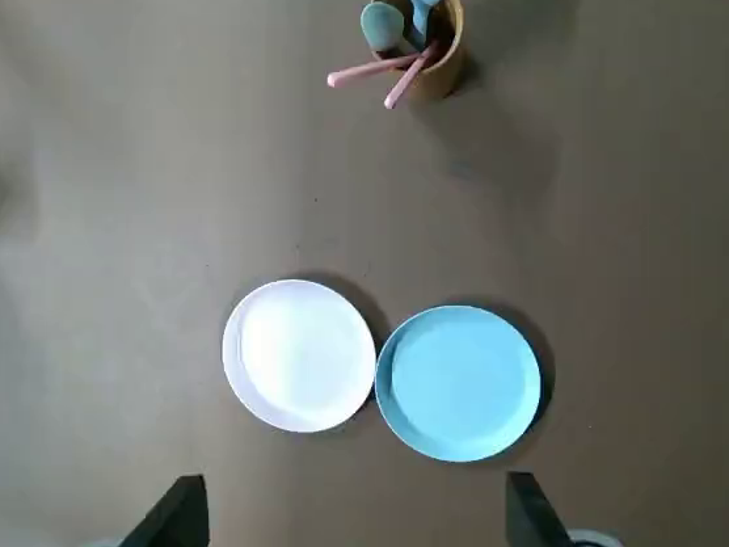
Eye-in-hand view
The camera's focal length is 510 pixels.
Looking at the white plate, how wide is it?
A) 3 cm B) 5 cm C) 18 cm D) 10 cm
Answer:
C) 18 cm
